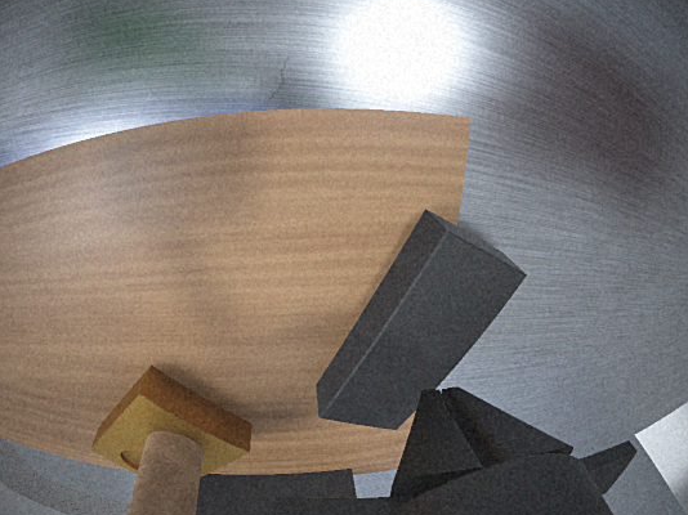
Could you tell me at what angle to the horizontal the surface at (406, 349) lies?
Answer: Around 0 degrees.
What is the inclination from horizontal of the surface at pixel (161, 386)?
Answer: Around 90 degrees.
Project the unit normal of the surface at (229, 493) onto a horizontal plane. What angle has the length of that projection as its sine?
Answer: Around 90 degrees.
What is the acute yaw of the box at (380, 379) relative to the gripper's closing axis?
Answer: Around 63 degrees.
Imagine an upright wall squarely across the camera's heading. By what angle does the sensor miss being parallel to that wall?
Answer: Around 62 degrees.
